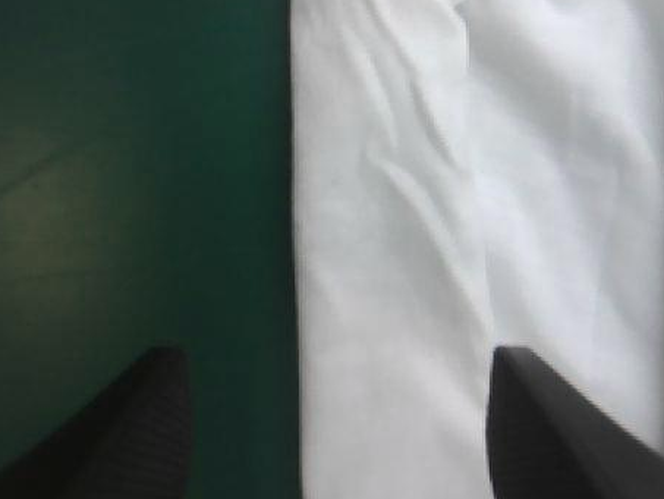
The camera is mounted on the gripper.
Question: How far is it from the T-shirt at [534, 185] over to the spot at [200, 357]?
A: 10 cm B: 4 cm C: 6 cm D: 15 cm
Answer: A: 10 cm

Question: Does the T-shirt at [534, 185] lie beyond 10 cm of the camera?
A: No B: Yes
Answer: B: Yes

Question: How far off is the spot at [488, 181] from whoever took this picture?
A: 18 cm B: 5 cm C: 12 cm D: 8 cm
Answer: A: 18 cm

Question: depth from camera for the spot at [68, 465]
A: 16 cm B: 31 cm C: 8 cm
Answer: C: 8 cm

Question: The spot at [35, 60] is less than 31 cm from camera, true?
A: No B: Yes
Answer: B: Yes

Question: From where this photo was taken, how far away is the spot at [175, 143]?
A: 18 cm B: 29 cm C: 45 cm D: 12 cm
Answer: A: 18 cm

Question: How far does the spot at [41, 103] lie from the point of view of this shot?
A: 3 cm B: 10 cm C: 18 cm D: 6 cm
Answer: C: 18 cm

